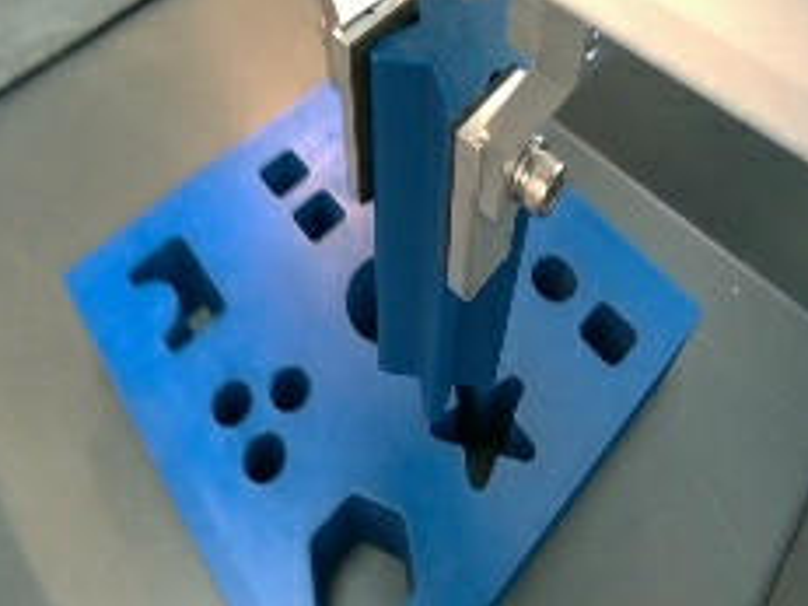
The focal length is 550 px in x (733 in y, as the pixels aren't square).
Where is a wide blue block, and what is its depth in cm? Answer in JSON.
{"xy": [225, 317], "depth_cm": 27.0}
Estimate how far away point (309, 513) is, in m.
0.23
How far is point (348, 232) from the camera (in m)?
0.29
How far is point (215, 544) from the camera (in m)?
0.22
